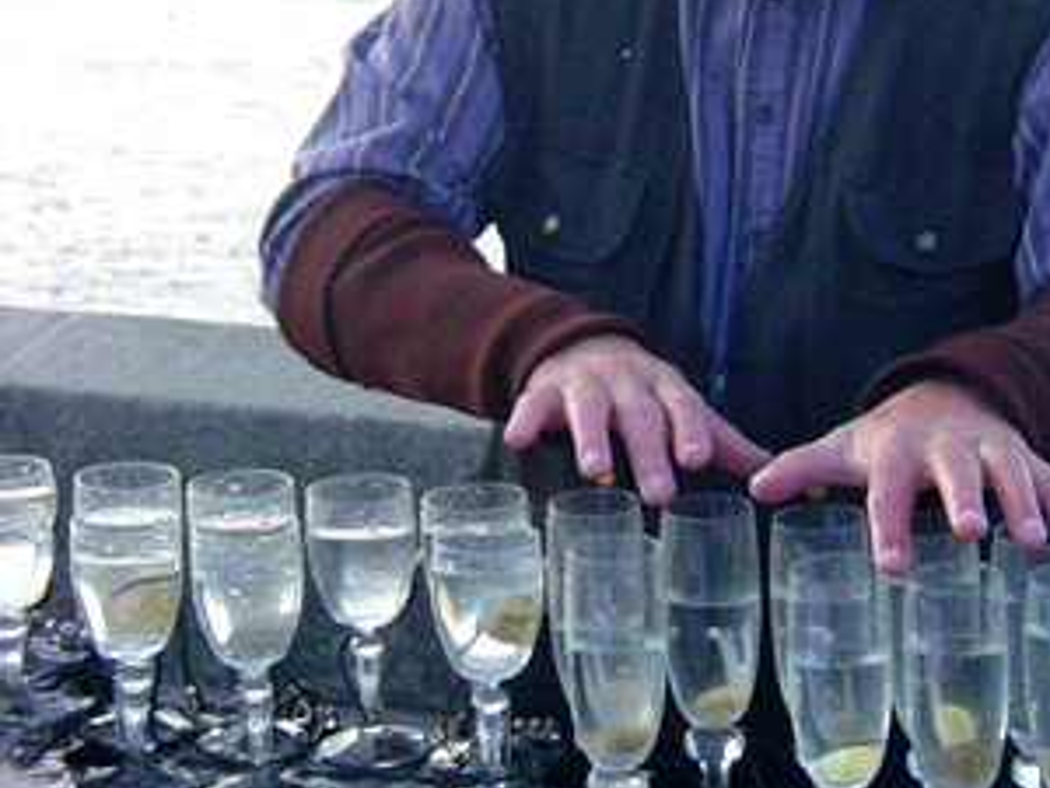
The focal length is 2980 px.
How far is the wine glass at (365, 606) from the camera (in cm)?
263.8
